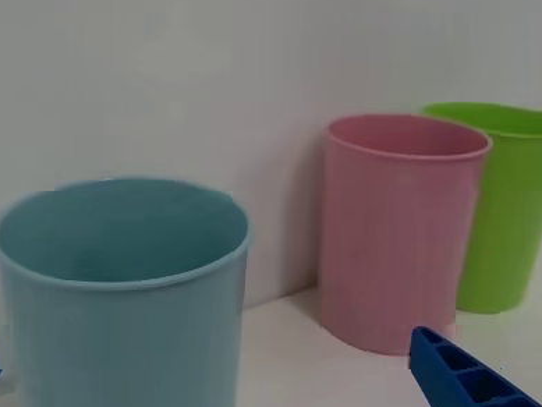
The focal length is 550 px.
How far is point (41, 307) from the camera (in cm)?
29.1
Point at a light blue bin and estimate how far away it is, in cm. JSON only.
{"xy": [127, 400], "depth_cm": 31.1}
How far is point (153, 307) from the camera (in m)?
0.29
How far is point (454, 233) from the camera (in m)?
0.54
